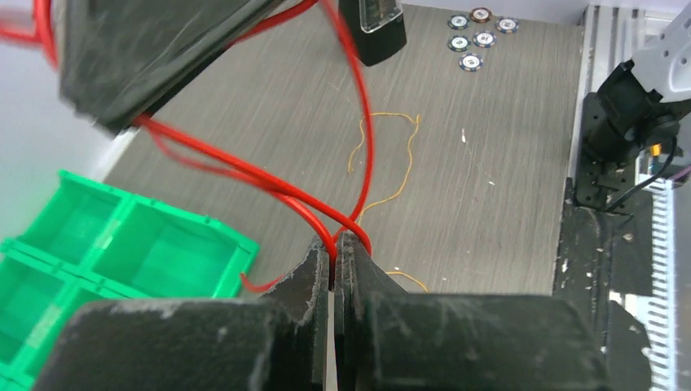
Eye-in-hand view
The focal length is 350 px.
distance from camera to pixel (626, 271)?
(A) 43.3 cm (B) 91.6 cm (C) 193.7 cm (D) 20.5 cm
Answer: A
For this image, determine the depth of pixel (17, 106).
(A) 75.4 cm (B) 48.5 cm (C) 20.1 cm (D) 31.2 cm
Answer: B
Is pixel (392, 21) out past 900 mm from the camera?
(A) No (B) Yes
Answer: A
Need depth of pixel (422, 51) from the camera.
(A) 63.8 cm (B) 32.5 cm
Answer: A
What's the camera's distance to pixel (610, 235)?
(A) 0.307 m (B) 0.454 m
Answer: B
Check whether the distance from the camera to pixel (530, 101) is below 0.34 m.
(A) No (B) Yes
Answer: A
